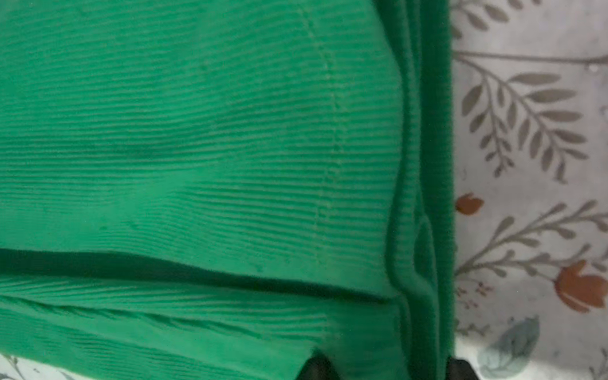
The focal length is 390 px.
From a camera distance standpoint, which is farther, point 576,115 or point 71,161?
point 71,161

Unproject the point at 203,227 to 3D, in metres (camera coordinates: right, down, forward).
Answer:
(-0.025, 0.009, 0.111)

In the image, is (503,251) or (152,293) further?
(152,293)

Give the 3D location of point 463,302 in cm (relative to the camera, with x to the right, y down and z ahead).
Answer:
(4.3, 2.8, 9.9)

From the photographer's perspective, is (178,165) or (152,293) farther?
(152,293)

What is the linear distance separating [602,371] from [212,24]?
0.401ft

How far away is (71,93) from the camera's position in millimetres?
122

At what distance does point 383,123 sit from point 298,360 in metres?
0.064

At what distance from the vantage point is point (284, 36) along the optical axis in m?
0.079

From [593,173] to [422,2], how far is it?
5.1 centimetres

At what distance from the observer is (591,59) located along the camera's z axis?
6.5 centimetres

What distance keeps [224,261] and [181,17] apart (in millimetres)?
58

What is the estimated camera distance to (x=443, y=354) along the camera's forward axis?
97mm

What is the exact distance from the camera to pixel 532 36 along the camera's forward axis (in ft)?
0.228

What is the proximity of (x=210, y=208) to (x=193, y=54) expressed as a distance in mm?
36

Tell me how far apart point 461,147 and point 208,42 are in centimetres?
6.2

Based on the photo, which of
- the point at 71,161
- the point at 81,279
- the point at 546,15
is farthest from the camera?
the point at 81,279

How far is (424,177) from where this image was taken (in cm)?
8.7

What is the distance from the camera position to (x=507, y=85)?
7.5cm

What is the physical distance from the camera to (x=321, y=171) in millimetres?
86

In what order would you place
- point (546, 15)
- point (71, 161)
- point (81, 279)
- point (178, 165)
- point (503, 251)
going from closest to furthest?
point (546, 15), point (503, 251), point (178, 165), point (71, 161), point (81, 279)

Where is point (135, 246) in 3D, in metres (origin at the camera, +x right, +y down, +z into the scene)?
(-0.049, 0.015, 0.133)

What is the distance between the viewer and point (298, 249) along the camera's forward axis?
0.093 metres
